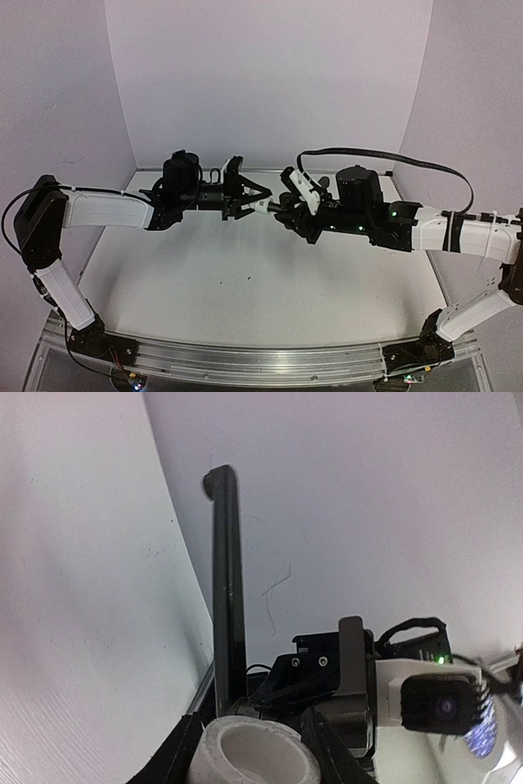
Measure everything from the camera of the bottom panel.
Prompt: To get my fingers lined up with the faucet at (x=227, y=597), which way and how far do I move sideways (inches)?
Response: 0.7 inches left, more or less.

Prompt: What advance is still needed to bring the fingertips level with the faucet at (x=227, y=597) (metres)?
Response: Around 0.088 metres to go.

